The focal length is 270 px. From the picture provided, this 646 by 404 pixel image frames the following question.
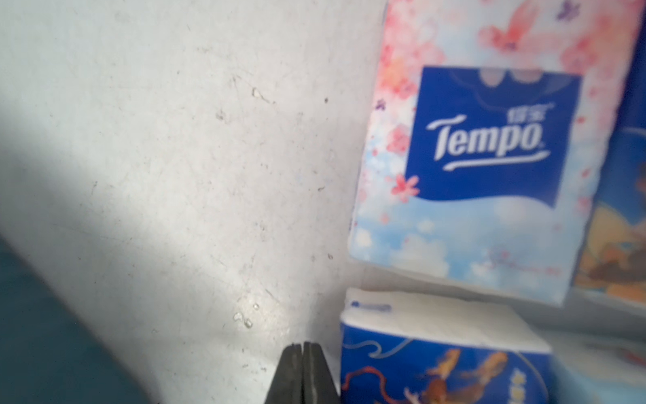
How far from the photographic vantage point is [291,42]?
0.097 meters

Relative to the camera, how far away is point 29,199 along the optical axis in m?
0.121

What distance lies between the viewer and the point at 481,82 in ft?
0.216

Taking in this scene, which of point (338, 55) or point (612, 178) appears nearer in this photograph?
point (612, 178)

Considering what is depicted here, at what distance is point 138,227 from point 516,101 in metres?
0.136

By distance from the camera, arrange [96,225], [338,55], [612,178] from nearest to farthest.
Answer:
[612,178] < [338,55] < [96,225]

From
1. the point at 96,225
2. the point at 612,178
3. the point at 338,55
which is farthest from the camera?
the point at 96,225

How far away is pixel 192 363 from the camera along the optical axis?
115mm

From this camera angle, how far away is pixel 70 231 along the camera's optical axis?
0.388ft

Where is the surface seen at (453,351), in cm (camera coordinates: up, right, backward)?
(-3.4, 3.2, -6.9)

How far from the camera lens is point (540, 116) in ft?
0.213

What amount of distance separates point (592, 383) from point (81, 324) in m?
0.186

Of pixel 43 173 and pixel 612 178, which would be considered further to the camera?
pixel 43 173

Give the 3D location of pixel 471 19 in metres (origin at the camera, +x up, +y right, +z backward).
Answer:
(0.039, 0.034, -0.065)

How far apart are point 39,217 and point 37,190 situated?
12 mm

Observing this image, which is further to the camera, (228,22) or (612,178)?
(228,22)

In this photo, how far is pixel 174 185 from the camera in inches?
4.26

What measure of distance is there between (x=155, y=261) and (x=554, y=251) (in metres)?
0.135

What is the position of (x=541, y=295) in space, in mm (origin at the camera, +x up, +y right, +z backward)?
(-21, 52, -69)

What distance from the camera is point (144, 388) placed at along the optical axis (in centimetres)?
12.0

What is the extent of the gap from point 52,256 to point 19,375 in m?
0.053

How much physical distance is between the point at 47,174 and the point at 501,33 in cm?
17.8

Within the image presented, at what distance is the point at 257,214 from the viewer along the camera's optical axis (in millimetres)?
104
